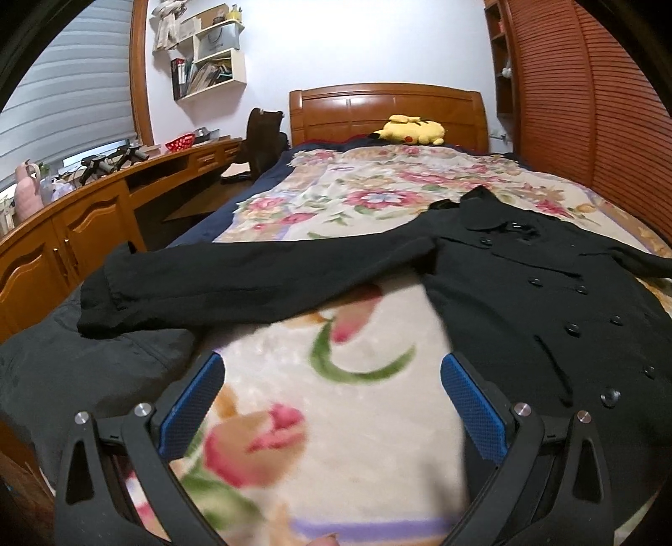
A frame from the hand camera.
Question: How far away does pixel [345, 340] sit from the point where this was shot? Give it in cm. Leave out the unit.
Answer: 23.7

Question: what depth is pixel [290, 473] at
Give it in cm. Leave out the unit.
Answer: 12.5

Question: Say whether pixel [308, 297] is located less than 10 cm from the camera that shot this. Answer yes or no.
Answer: No.

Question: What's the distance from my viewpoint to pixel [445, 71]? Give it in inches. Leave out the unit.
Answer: 50.8

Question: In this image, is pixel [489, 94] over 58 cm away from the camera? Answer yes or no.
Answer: Yes.

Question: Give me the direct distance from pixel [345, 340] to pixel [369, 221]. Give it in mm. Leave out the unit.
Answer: 297

